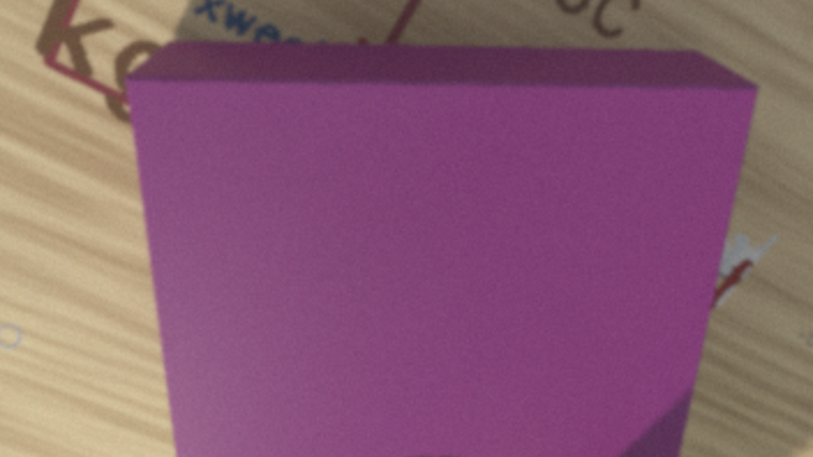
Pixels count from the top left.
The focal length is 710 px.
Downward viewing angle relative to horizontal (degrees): 62
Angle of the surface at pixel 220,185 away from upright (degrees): 90
